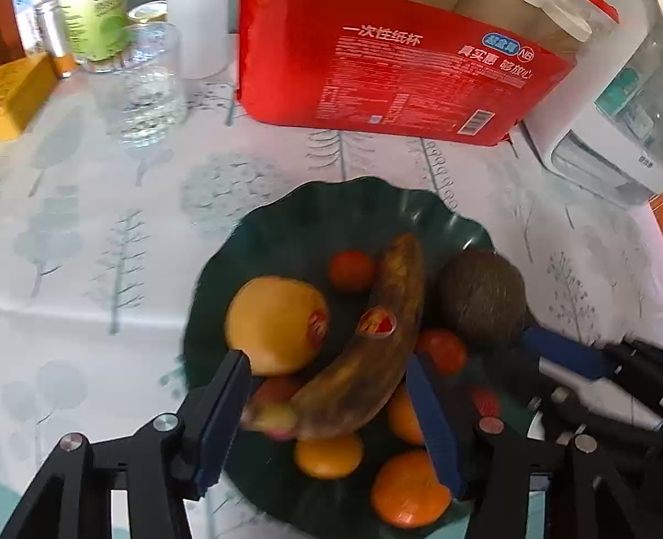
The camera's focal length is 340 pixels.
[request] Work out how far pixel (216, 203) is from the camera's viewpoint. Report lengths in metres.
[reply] 0.24 m
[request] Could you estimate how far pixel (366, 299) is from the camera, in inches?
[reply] 9 in
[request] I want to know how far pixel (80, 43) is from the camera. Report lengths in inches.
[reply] 9 in
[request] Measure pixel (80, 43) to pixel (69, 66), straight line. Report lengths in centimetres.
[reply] 6 cm
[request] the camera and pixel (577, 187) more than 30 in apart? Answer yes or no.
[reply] no
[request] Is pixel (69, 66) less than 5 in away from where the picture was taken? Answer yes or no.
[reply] no
